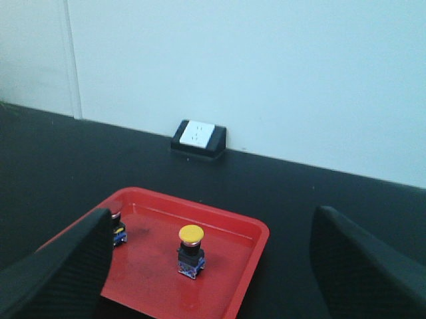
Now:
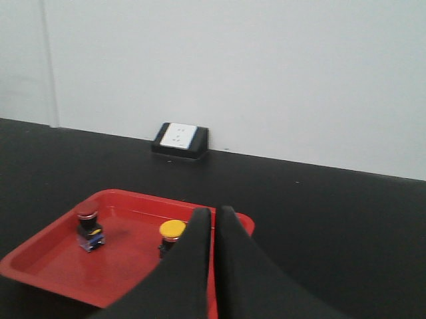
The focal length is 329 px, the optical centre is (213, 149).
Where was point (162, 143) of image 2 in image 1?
[181, 140]
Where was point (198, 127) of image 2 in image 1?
[216, 126]
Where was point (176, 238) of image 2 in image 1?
[194, 243]
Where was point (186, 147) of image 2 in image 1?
[205, 146]
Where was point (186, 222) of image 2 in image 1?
[203, 227]
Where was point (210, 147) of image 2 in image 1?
[227, 146]
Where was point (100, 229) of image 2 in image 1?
[123, 228]
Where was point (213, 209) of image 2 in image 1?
[230, 213]
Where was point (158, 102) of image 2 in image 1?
[178, 100]
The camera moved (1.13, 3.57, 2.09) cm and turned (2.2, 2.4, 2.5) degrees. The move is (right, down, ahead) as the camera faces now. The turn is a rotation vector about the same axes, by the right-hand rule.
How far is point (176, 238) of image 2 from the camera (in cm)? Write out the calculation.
Match in image 1: (194, 243)
Lens distortion: small
With the camera's turn undone = (194, 243) rotated by (-2.2, -2.4, -2.5) degrees = (184, 258)
Parallax in y = 258 - 238 = 20 px
Pixels from centre = 258 - 149 = 109 px
Depth = (focal length * move down - pixels from centre * move ahead) / parallax = (329 * 3.57 - 109 * 2.09) / 20 = (1174.53 - 227.81) / 20 = 946.72 / 20 = 47.3 cm
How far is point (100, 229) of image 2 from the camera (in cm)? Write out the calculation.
Match in image 1: (123, 228)
Lens distortion: small
With the camera's turn undone = (123, 228) rotated by (-2.2, -2.4, -2.5) degrees = (111, 247)
Parallax in y = 247 - 229 = 18 px
Pixels from centre = 247 - 149 = 98 px
Depth = (focal length * move down - pixels from centre * move ahead) / parallax = (329 * 3.57 - 98 * 2.09) / 18 = (1174.53 - 204.82) / 18 = 969.71 / 18 = 53.9 cm
